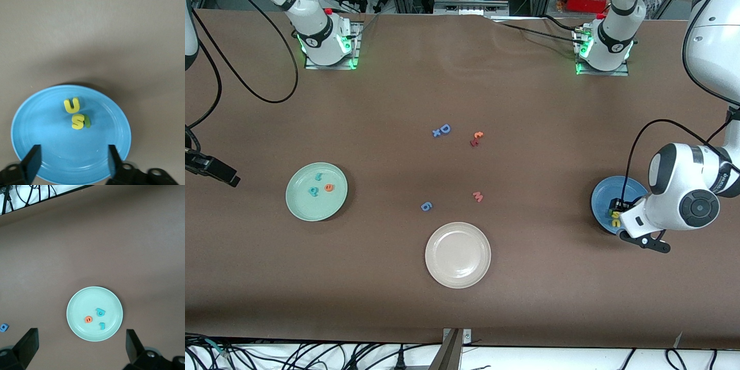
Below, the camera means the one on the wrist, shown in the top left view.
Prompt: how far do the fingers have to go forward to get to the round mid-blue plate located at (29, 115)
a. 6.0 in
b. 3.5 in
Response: b

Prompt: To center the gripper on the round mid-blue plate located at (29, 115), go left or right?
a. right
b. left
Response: b

